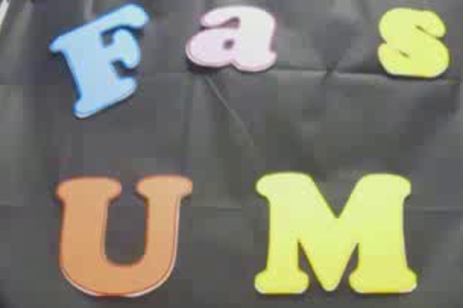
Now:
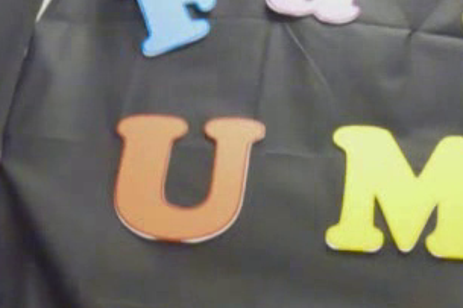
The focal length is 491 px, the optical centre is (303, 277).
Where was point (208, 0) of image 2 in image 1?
[133, 56]
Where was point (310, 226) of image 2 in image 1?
[239, 274]
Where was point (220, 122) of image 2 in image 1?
[151, 180]
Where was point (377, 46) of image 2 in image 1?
[295, 90]
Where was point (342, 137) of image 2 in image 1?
[265, 185]
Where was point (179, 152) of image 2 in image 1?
[115, 212]
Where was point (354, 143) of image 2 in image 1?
[276, 190]
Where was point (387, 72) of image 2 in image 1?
[306, 115]
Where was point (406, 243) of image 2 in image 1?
[330, 282]
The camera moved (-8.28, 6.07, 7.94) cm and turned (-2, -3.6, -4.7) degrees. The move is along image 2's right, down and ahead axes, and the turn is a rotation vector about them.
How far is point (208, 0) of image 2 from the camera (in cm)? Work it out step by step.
Same point in image 1: (133, 56)
Lens distortion: too large to triangulate
Depth by eye ≈ 100.8 cm
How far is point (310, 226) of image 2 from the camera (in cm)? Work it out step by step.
Same point in image 1: (239, 274)
Lens distortion: too large to triangulate
Depth by eye ≈ 95.2 cm
